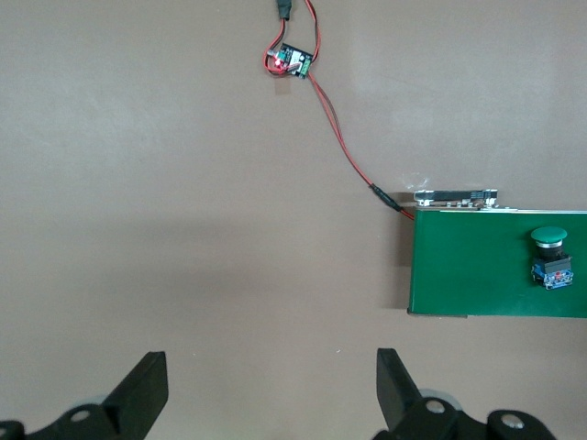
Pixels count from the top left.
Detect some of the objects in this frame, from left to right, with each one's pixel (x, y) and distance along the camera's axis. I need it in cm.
- green box: [473, 262]; 48.6 cm
- green push button: [548, 235]; 46.3 cm

